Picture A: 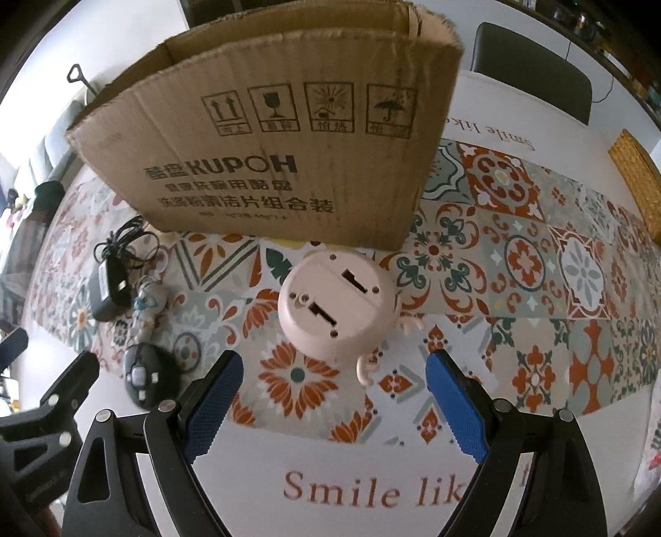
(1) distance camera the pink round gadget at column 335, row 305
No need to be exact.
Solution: 0.14 meters
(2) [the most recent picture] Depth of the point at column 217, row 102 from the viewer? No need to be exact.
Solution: 0.07 meters
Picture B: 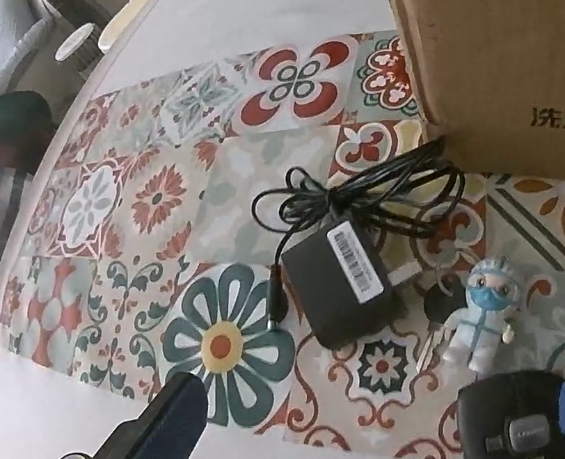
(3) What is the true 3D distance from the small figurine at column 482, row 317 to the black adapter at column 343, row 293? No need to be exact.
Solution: 0.06 meters
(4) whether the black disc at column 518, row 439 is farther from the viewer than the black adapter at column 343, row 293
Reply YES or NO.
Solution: NO
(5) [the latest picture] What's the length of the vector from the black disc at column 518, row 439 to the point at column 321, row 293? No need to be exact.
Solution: 0.11 meters
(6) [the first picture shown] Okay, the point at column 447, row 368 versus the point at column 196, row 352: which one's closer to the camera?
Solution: The point at column 447, row 368
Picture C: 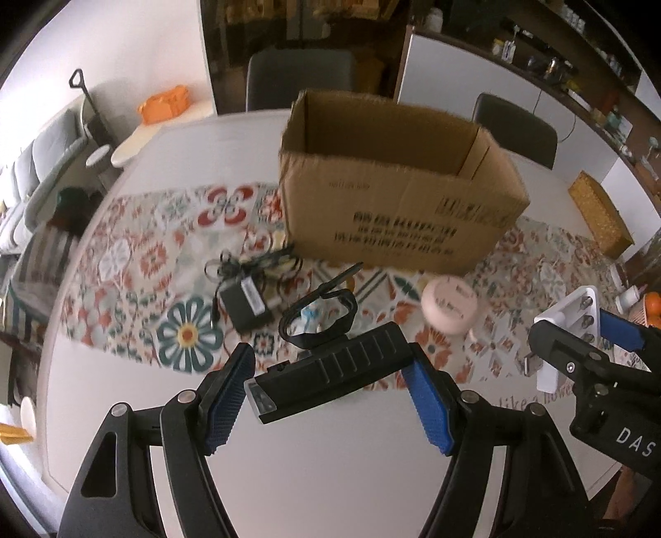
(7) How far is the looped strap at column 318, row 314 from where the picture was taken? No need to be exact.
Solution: 0.25 meters
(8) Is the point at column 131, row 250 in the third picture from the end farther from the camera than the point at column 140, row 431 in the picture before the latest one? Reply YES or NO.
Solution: YES
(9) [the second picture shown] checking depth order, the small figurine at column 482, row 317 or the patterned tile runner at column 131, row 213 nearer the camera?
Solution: The small figurine
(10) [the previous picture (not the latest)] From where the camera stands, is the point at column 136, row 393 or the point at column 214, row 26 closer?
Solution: The point at column 136, row 393
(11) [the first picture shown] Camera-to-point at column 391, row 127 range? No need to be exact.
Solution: 0.08 meters
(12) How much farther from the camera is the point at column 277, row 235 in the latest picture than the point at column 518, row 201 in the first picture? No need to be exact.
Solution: 0.12 meters
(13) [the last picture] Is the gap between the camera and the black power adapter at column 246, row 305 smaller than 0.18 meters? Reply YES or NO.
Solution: NO
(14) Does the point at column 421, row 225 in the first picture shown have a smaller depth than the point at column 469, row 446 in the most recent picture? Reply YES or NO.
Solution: NO
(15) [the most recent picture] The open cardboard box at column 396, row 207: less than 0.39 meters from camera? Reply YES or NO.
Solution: YES
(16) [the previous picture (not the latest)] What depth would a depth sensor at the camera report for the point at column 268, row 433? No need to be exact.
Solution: 0.20 meters
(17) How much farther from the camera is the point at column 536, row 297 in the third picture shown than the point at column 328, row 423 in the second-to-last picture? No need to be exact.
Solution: 0.11 meters
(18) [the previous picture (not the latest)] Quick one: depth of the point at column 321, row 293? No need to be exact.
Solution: 0.19 meters
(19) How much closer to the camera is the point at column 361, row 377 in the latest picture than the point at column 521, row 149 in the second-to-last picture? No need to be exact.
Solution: 0.08 meters
